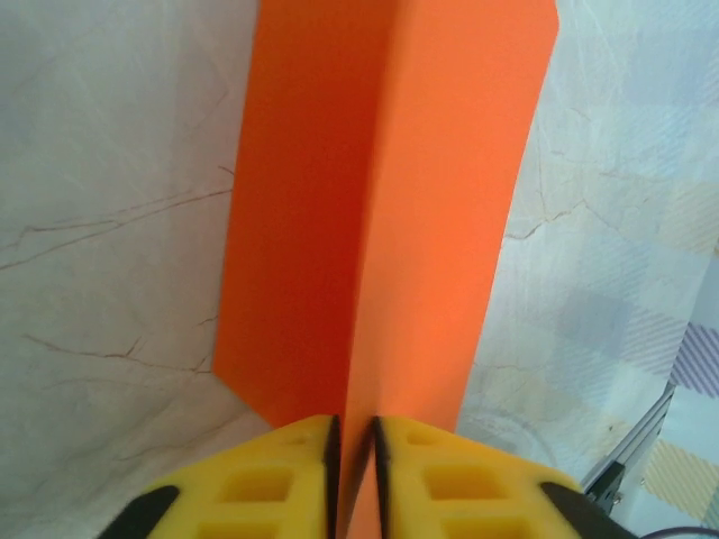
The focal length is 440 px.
claw tip to the paper at (382, 202) distance: 0.049 metres
